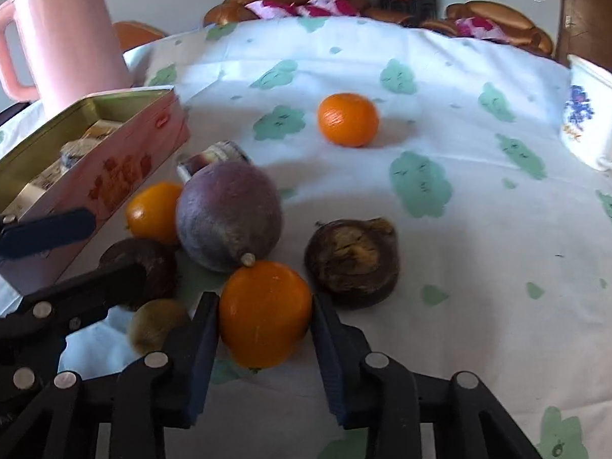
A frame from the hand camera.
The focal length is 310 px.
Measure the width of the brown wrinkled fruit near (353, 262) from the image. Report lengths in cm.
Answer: Roughly 4.0cm.
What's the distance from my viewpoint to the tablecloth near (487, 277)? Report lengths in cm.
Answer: Maybe 12.6cm.
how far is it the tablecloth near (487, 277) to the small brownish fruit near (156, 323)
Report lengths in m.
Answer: Around 0.157m.
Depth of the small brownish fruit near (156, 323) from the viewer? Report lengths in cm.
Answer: Somewhere near 11.3cm.
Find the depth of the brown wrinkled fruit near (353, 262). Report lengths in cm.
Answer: Close to 11.9cm.
